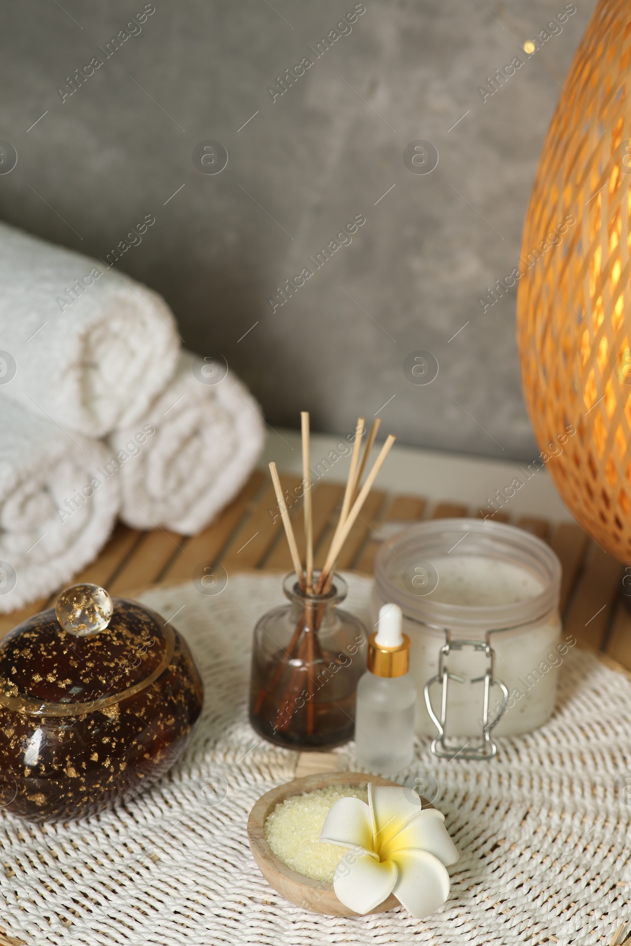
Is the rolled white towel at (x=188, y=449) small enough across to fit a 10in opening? yep
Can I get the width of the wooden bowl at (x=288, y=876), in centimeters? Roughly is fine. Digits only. 8
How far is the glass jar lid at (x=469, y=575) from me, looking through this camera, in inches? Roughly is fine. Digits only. 32
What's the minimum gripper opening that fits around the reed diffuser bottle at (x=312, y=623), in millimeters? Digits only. 56
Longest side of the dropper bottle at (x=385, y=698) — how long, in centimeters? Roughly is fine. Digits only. 9
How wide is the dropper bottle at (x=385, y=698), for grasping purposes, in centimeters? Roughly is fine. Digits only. 3
